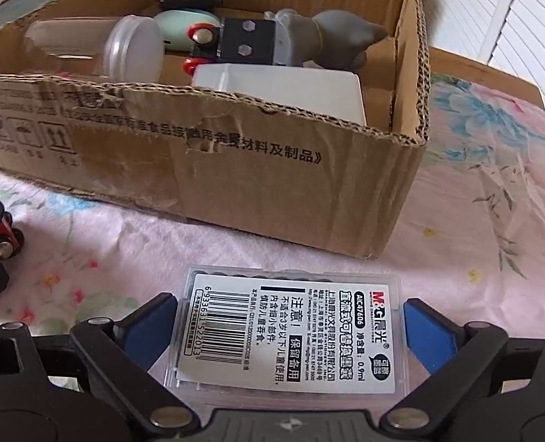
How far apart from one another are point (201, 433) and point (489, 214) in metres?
0.21

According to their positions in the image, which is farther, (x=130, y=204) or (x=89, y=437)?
(x=130, y=204)

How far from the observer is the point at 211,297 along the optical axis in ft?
0.57

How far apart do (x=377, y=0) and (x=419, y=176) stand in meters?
0.18

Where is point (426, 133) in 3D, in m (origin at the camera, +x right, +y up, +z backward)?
(0.055, 0.031, -0.135)

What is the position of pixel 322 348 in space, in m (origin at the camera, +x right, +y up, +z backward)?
(0.020, -0.053, -0.160)

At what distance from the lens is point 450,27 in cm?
92.1

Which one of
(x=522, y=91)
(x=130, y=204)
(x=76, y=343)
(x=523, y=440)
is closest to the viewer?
(x=523, y=440)

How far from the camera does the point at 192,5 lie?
287 mm

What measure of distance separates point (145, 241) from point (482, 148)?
0.22 metres

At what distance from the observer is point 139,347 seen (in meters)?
0.11

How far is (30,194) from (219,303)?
136mm

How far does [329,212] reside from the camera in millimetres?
164

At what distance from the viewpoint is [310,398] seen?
0.15 m

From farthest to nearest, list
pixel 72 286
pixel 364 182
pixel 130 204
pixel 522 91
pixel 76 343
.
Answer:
pixel 522 91 → pixel 130 204 → pixel 72 286 → pixel 364 182 → pixel 76 343

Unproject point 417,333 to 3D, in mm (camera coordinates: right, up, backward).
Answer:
(47, -37, -121)

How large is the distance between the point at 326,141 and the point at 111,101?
86 millimetres

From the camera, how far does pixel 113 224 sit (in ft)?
0.65

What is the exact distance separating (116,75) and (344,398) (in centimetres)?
19.8

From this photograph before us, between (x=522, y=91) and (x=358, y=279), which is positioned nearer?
(x=358, y=279)

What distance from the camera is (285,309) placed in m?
0.17

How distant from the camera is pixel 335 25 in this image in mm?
235

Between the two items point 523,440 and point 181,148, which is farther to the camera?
point 181,148
